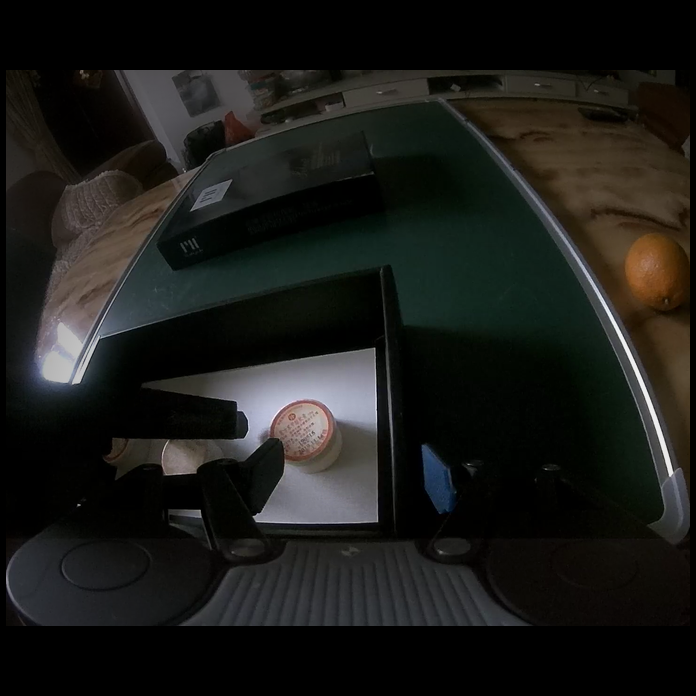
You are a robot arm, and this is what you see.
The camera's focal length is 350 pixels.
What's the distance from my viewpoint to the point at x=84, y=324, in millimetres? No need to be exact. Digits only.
429
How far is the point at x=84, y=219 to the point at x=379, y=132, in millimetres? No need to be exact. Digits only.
1322
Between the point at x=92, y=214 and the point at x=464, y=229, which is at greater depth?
point at x=92, y=214
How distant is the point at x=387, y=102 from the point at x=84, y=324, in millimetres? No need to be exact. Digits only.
1795
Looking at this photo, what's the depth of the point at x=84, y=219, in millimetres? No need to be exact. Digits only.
1106
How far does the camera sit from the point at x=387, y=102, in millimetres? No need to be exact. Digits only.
1535
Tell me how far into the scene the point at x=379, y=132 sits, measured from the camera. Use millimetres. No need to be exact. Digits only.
528
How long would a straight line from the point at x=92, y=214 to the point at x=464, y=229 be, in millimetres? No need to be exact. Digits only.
1489
